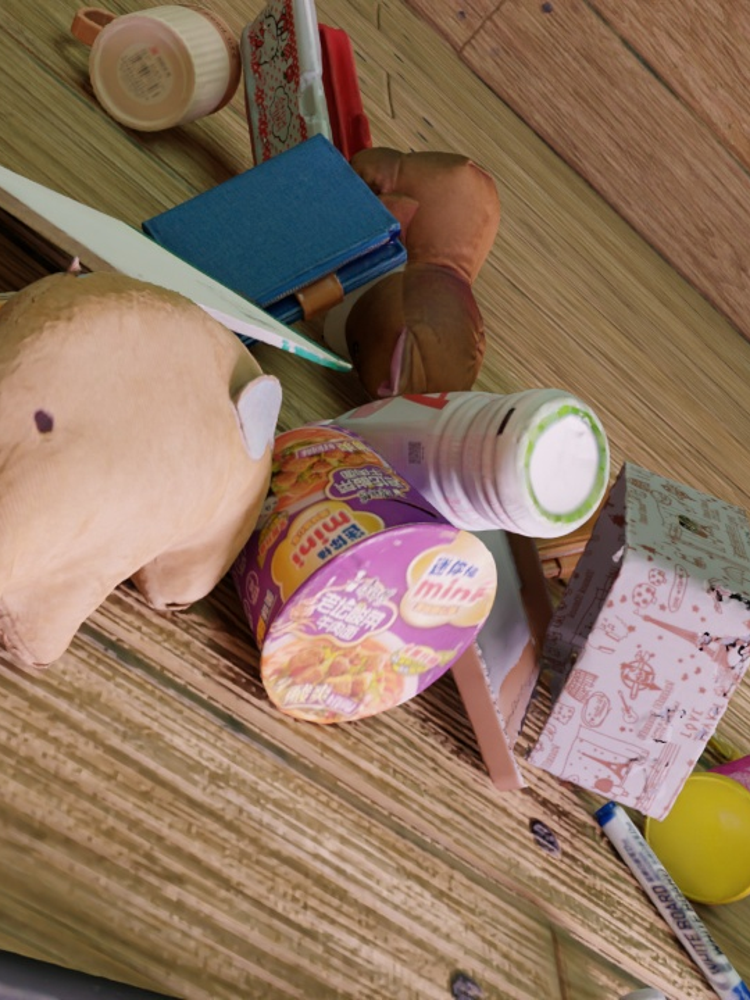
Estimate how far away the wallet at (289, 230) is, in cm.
78.0
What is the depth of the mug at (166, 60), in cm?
91.7
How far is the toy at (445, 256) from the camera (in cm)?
86.4
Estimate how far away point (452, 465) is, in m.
0.606
